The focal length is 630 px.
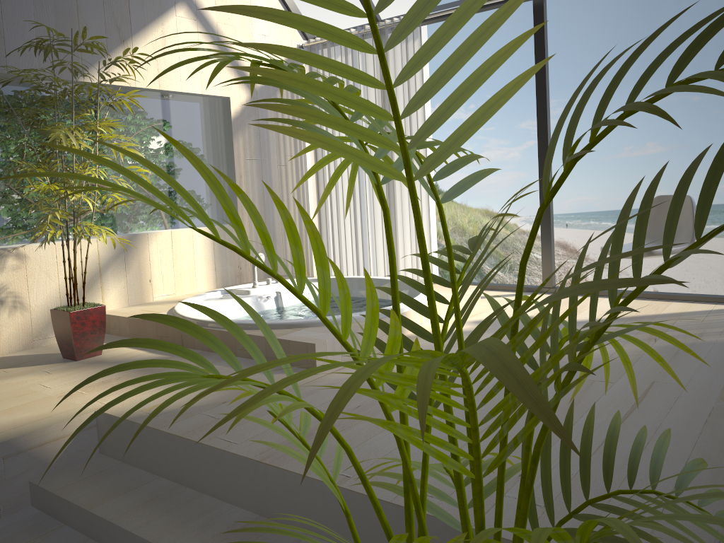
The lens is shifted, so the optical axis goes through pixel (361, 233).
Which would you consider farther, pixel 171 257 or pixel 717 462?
pixel 171 257

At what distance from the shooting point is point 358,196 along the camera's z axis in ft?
17.2

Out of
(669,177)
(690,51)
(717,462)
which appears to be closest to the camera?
(690,51)

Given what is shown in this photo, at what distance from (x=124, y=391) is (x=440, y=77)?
2.54 meters

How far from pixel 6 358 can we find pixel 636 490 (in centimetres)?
356

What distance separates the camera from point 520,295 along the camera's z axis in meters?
0.55

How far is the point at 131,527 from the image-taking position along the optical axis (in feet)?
6.22

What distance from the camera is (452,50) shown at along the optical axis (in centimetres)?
1396

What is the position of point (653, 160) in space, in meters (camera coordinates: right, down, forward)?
(6.18, -1.56, 13.25)

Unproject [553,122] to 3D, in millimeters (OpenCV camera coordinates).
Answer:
(4257, -2468, 13881)

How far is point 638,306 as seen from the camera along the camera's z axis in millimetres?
3812

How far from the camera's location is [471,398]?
0.44 m

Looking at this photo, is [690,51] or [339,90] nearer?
[690,51]

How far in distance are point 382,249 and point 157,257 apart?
5.90 ft

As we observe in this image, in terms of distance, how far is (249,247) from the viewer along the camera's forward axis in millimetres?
570

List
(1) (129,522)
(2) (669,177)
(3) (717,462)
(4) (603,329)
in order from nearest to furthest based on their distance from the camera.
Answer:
(4) (603,329) → (3) (717,462) → (1) (129,522) → (2) (669,177)

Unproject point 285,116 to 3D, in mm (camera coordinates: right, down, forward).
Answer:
(-640, -990, 5268)

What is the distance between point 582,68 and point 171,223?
11.6 meters

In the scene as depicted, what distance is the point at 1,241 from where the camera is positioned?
138 inches

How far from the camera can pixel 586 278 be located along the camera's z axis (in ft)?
45.9

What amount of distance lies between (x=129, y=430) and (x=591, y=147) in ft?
7.36

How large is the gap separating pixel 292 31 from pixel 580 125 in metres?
10.0

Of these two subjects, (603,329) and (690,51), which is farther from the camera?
(603,329)
